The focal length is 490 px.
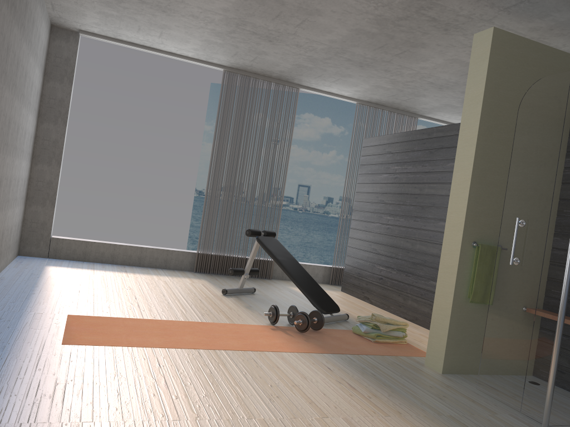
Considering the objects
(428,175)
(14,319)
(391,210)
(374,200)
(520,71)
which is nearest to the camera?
(14,319)

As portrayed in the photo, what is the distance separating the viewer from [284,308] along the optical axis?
505 centimetres

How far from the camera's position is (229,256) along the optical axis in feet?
22.2

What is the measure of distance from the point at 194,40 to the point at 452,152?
10.2ft

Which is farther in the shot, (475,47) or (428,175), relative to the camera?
(428,175)

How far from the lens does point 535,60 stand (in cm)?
368

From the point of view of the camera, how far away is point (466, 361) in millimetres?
3611

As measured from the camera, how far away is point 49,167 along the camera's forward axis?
594 centimetres

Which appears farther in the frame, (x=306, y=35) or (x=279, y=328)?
(x=306, y=35)

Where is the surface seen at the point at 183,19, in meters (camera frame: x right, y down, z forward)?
(-1.03, -1.97, 5.01)

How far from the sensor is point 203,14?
480 cm

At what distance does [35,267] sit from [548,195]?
193 inches

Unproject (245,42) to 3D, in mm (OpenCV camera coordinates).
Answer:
(-432, -1885, 5436)

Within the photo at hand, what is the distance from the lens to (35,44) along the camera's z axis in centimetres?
491

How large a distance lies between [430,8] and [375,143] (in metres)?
2.68

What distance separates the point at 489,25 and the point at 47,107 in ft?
16.0

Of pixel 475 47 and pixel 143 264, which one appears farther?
pixel 143 264

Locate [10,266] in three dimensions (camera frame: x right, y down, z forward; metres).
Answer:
(-2.86, 0.55, 5.15)

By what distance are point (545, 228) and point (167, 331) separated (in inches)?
103

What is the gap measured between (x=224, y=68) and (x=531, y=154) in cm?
442

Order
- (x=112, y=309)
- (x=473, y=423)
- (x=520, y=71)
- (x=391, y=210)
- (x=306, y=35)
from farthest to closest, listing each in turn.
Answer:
(x=391, y=210) > (x=306, y=35) > (x=112, y=309) > (x=520, y=71) > (x=473, y=423)

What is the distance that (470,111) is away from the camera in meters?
3.63

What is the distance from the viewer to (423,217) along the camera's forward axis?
5.39 meters
